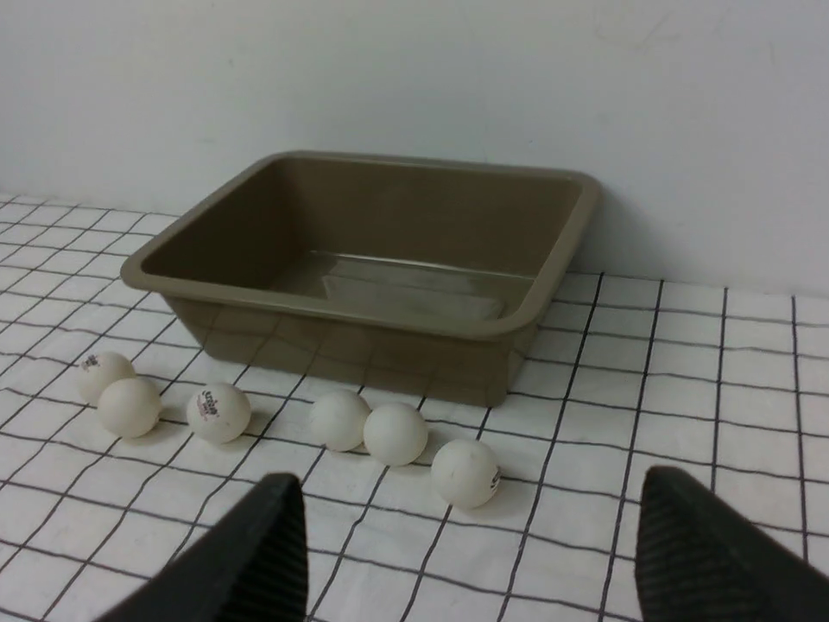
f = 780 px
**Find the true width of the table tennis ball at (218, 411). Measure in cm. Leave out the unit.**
3.5

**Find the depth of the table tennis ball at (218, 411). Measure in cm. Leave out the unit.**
45.0

